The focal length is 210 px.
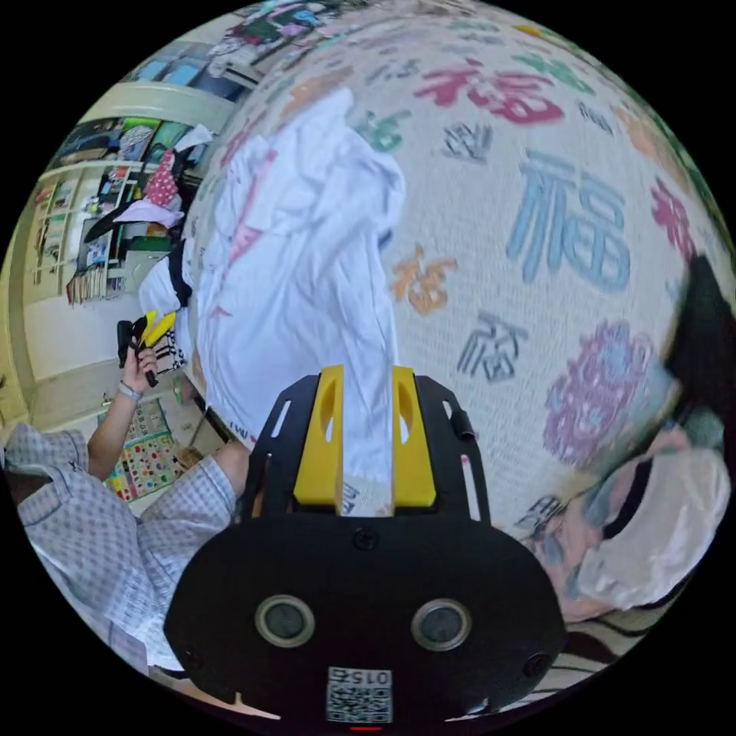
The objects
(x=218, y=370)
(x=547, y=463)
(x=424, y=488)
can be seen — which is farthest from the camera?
(x=218, y=370)

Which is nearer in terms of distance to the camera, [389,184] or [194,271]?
[389,184]

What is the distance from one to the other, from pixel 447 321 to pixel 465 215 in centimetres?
10.2

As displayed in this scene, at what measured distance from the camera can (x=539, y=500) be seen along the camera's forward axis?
0.546 ft

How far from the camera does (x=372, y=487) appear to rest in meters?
0.268

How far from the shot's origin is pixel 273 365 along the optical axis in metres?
0.302

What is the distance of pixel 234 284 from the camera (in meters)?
0.321

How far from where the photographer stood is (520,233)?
5.29 inches

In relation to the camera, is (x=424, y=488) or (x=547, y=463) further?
(x=547, y=463)

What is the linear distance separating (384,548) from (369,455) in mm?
220

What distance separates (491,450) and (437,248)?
0.198 m

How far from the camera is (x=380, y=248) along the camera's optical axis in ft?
0.631

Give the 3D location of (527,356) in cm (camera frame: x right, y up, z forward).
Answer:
(13.4, 1.5, 15.5)

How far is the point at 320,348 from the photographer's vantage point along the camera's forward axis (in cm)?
25.1

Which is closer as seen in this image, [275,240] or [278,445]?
[278,445]

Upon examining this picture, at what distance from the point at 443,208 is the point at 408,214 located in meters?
0.034

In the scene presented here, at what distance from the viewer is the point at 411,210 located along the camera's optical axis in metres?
0.171

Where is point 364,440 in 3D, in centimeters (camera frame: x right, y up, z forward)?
(-0.7, -7.9, 25.3)

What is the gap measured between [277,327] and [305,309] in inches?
2.44

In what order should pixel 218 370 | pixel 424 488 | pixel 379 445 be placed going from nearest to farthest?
pixel 424 488, pixel 379 445, pixel 218 370

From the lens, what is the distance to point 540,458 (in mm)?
162

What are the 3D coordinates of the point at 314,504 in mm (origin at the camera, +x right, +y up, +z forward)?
(-17, -40, 58)

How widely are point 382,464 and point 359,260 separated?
234mm
